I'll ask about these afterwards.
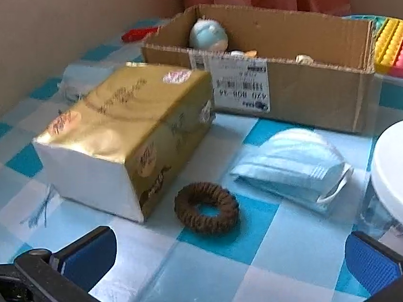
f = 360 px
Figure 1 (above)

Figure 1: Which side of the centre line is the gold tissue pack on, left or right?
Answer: left
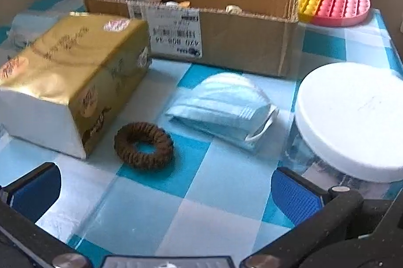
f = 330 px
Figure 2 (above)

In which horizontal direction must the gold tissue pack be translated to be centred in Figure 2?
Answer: right
